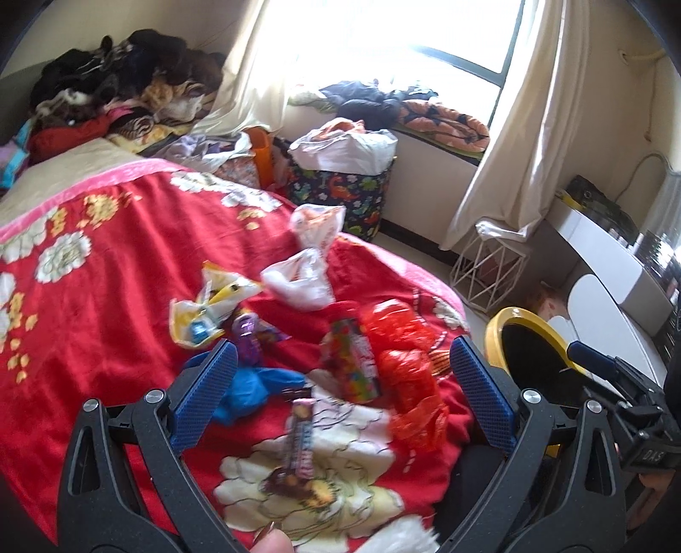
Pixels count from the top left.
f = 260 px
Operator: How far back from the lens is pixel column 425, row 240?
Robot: The camera is 1.555 m from pixel column 425, row 240.
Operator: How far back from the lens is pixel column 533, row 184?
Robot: The camera is 0.946 m from pixel column 533, row 184.
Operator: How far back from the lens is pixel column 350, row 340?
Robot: The camera is 0.217 m from pixel column 350, row 340.
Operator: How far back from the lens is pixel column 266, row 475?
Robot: The camera is 0.132 m from pixel column 266, row 475.
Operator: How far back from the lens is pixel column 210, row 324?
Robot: The camera is 0.193 m from pixel column 210, row 324.
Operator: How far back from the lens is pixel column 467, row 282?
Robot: The camera is 1.382 m from pixel column 467, row 282.
